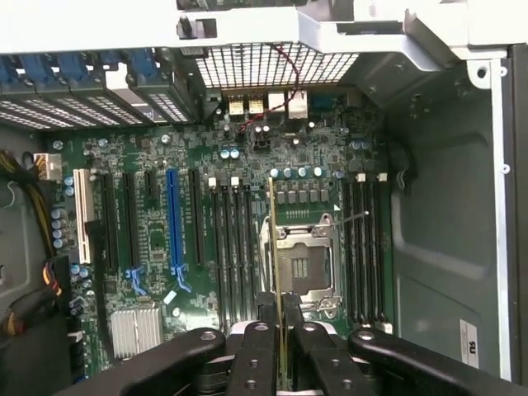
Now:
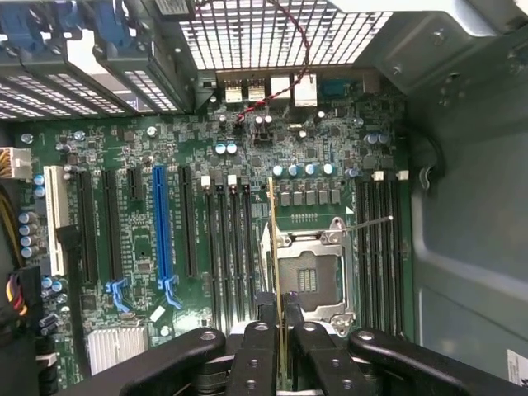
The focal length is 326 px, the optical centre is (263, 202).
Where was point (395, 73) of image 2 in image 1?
[371, 92]
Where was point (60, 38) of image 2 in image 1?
[100, 69]
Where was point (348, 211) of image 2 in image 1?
[336, 208]
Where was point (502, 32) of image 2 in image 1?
[445, 68]
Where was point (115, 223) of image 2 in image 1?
[133, 218]
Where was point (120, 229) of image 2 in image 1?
[137, 224]
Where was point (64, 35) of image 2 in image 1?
[103, 67]
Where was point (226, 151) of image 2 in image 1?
[230, 156]
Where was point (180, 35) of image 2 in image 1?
[193, 63]
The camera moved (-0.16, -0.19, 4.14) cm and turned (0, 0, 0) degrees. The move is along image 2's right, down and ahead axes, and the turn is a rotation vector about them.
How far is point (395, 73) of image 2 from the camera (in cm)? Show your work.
Same point in image 1: (371, 92)
Lens distortion: small
Corrected for the turn = (371, 92) rotated by (0, 0, 0) degrees = (371, 92)
Shift in x = 371 - 395 = -24 px
Pixels from centre = 371 - 263 = 108 px
Depth = (focal length * move right - pixels from centre * move ahead) / shift = (326 * (-0.16) - 108 * 4.14) / (-24) = (-52.16 - 447.12) / (-24) = -499.28 / (-24) = 20.8 cm
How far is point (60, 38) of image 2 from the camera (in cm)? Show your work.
Same point in image 1: (100, 69)
Lens distortion: small
Corrected for the turn = (100, 69) rotated by (0, 0, 0) degrees = (100, 69)
Shift in x = 100 - 60 = 40 px
Pixels from centre = 100 - 263 = -163 px
Depth = (focal length * move right - pixels from centre * move ahead) / shift = (326 * (-0.16) - (-163) * 4.14) / 40 = (-52.16 - (-674.82)) / 40 = 622.66 / 40 = 15.6 cm
